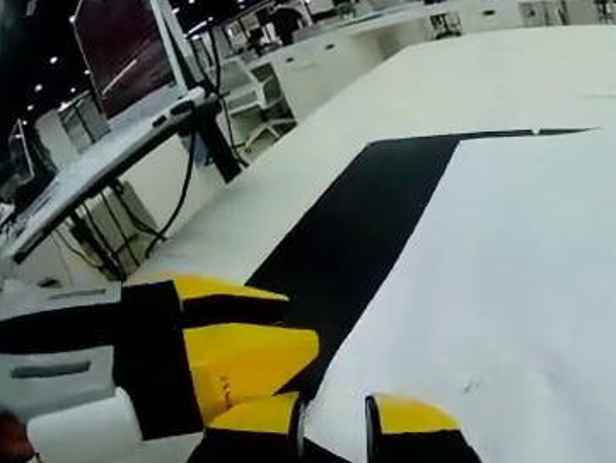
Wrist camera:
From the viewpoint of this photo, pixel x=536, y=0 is 151.6 cm away.
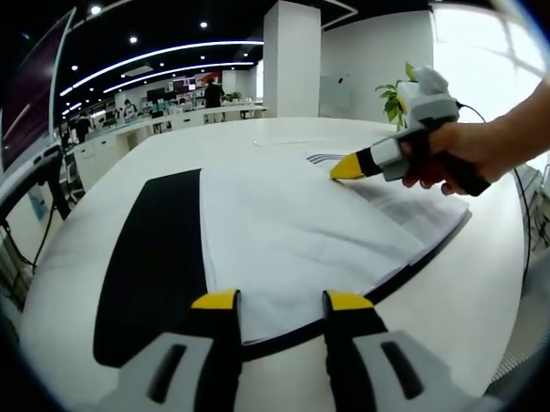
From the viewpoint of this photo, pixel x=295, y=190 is 24.0 cm away.
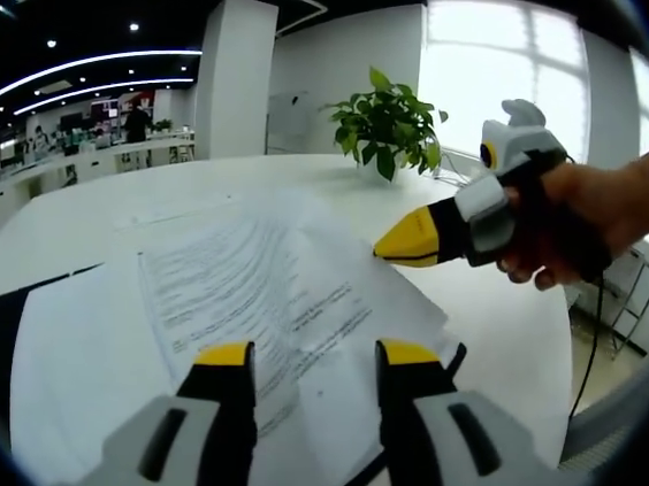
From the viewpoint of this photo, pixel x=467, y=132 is 176.6 cm away.
